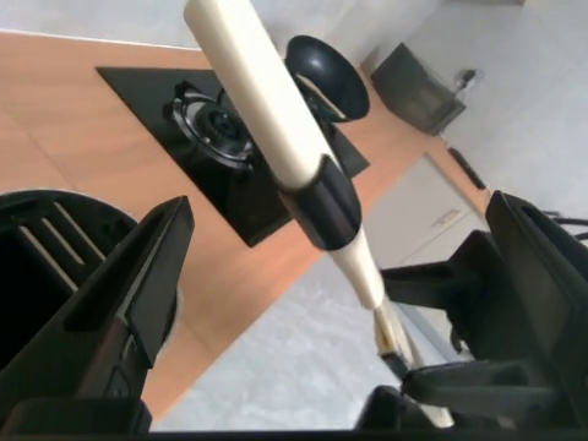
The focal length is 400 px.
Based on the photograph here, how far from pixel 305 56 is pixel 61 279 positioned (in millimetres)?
932

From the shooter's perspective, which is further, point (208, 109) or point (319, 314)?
point (319, 314)

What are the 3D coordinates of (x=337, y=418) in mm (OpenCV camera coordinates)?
(198, 892, 1774)

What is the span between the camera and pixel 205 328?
0.508 meters

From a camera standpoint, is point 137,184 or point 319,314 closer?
point 137,184

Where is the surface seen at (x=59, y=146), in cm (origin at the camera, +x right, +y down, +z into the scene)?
(-29.8, -9.4, 52.0)

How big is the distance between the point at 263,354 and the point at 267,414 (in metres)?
0.232

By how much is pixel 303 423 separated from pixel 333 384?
322mm

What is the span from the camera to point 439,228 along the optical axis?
182.0 centimetres

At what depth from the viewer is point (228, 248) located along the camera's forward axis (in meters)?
0.603

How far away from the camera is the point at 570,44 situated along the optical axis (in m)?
1.609

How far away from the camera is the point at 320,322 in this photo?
2019 mm

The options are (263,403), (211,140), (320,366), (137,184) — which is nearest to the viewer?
(137,184)

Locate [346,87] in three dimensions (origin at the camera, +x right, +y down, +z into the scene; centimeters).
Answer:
(14.2, -35.9, 107.7)

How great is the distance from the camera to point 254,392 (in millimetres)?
1537

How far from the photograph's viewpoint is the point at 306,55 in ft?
3.413

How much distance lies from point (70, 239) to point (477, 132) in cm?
194.5

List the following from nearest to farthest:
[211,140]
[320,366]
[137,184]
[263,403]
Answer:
1. [137,184]
2. [211,140]
3. [263,403]
4. [320,366]

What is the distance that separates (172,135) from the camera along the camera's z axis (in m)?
0.657

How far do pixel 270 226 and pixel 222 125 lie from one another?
201mm

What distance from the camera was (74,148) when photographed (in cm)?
53.2

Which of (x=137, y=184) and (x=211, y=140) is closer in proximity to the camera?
(x=137, y=184)

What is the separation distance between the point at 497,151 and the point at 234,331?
175.3cm
